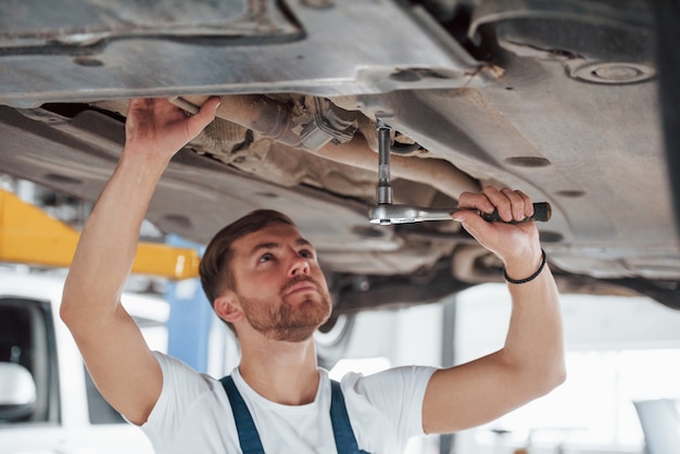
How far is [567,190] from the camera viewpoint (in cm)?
158

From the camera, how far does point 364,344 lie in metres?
12.7

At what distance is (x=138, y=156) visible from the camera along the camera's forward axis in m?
1.39

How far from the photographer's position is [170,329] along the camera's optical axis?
459 cm

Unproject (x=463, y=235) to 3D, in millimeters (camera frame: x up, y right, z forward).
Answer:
(-22, 328, 2252)

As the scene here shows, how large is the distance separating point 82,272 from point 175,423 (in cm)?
37

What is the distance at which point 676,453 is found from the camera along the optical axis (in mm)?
2479

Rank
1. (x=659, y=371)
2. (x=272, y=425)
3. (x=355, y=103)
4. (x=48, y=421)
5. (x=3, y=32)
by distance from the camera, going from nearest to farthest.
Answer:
(x=3, y=32)
(x=355, y=103)
(x=272, y=425)
(x=48, y=421)
(x=659, y=371)

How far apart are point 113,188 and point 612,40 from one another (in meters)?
0.87

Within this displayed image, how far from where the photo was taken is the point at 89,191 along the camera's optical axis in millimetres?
1945

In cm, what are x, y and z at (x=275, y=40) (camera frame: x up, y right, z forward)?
(20, -7, 92)

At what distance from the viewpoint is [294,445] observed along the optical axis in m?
1.68

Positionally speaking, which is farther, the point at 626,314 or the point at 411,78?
the point at 626,314

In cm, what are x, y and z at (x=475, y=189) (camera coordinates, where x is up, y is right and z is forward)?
(8, 29, 183)

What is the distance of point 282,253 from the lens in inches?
74.8

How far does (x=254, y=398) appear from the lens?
1772mm

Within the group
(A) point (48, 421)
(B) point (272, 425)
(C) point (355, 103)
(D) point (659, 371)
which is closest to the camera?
(C) point (355, 103)

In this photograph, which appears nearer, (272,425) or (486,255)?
(272,425)

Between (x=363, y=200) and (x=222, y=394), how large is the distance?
61cm

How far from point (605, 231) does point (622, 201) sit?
8.4 inches

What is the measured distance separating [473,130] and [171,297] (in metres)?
3.72

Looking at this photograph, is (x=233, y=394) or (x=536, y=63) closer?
(x=536, y=63)

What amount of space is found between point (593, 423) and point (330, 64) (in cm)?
954
